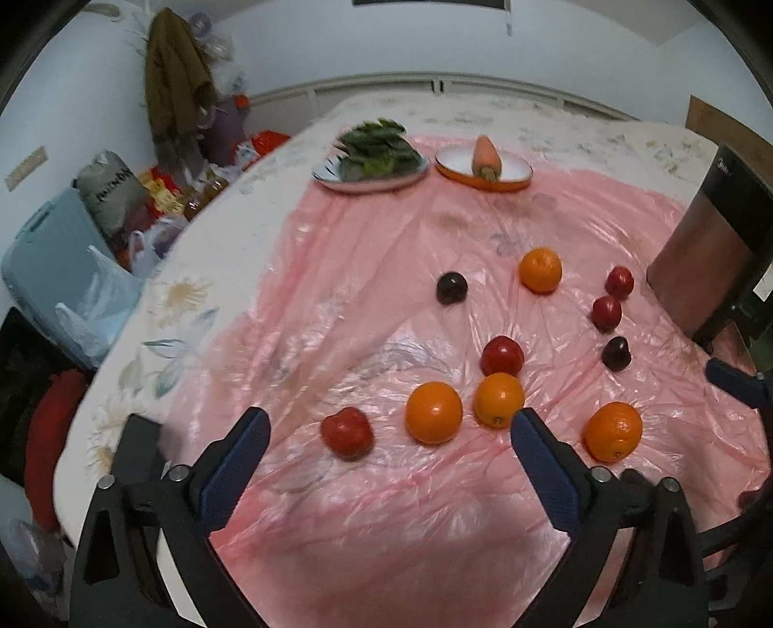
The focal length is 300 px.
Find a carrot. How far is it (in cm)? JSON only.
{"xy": [484, 167], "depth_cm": 38.0}
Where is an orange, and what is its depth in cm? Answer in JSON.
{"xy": [434, 412], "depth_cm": 17.6}
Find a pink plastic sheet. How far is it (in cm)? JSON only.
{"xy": [338, 300], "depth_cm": 25.6}
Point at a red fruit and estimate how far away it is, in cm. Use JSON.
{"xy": [347, 431], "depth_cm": 17.2}
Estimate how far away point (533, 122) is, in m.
0.734
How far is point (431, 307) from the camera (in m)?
0.253
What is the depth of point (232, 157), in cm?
144.2
